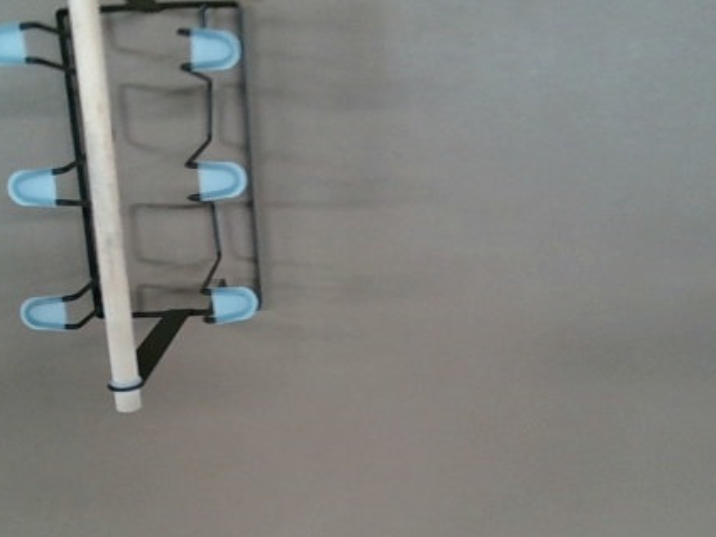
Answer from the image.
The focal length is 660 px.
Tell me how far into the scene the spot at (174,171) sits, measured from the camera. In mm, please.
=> approx. 492mm
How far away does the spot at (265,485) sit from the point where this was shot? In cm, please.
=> approx. 54.7cm
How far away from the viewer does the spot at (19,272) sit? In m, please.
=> approx. 0.495m
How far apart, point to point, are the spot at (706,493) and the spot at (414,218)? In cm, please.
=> approx. 36.3cm
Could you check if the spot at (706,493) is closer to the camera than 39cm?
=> nope
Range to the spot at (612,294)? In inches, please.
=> approx. 21.3in
